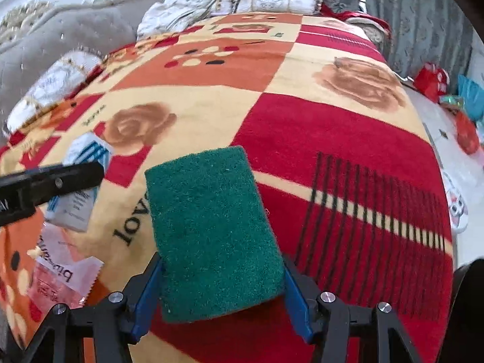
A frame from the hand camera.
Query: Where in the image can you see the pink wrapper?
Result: (61, 281)
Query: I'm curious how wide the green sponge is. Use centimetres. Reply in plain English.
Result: Probably around 6.4 cm.
